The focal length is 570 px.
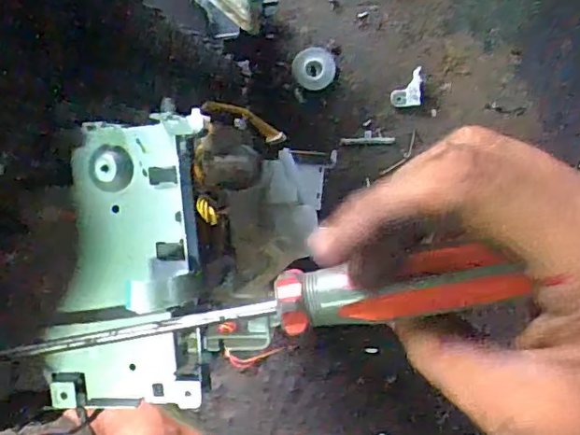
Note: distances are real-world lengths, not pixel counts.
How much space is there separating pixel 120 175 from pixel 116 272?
0.04 metres

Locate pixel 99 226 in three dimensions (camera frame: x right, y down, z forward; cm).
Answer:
(-7.2, 0.3, 21.4)

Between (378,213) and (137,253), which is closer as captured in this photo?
(378,213)

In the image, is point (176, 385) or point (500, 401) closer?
point (500, 401)

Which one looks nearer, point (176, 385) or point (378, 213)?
point (378, 213)

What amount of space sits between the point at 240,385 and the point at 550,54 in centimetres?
46.4

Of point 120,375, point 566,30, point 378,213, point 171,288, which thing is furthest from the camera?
point 566,30

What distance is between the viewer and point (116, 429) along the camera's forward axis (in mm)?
533

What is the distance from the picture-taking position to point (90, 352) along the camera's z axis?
0.22 metres

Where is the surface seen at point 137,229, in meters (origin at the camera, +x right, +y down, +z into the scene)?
(-0.057, 0.004, 0.211)

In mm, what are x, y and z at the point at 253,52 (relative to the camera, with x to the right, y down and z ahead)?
(-37, -169, 580)

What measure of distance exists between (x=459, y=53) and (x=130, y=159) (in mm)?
452

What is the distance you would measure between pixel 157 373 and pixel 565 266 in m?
0.15

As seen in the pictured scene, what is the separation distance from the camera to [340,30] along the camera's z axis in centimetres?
58.4

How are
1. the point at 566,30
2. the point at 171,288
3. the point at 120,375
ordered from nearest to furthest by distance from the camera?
the point at 171,288 < the point at 120,375 < the point at 566,30

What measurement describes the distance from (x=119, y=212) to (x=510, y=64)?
48.2 centimetres

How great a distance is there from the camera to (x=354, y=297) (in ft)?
0.59

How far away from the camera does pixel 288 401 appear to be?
59.1cm

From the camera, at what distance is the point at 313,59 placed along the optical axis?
0.58m

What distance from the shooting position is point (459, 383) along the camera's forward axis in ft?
0.56

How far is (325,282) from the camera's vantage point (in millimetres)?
183

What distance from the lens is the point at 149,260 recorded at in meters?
0.21

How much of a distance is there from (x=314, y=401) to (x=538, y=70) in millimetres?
408
